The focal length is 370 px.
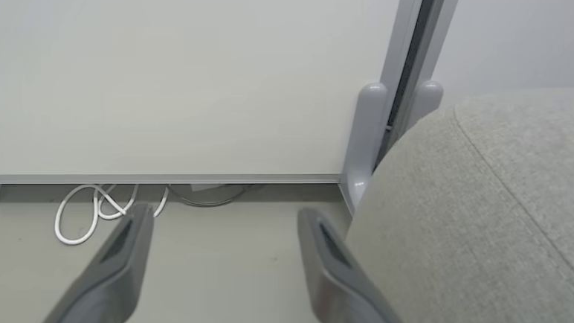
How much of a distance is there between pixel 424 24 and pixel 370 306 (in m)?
0.528

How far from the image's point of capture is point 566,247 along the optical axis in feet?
0.565

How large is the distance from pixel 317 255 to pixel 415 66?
0.530m

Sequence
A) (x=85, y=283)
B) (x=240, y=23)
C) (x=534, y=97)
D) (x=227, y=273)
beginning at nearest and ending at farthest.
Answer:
(x=85, y=283) → (x=534, y=97) → (x=240, y=23) → (x=227, y=273)

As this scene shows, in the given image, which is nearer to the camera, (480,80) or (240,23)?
(240,23)

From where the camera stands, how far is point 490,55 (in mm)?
564

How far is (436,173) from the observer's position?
25.8 cm

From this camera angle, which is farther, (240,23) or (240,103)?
(240,103)

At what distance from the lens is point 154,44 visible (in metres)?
0.482

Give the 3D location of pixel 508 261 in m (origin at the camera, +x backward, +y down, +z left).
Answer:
(-0.183, 0.048, -0.104)

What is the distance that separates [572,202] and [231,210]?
536 mm

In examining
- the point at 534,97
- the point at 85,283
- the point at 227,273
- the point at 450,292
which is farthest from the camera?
the point at 227,273

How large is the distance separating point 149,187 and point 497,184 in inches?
23.93

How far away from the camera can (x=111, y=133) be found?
0.546 metres

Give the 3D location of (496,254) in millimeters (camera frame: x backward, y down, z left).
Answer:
(-191, 46, -102)

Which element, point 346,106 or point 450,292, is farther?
point 346,106

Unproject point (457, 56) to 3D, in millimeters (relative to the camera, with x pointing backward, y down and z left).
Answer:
(-559, -144, -234)

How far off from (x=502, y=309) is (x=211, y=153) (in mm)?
480

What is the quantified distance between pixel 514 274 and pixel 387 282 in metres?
0.101

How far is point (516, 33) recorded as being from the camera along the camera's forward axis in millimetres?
549

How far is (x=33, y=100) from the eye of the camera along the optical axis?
49.9 cm

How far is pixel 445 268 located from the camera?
8.32 inches

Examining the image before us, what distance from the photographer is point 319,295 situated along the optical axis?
0.277 feet
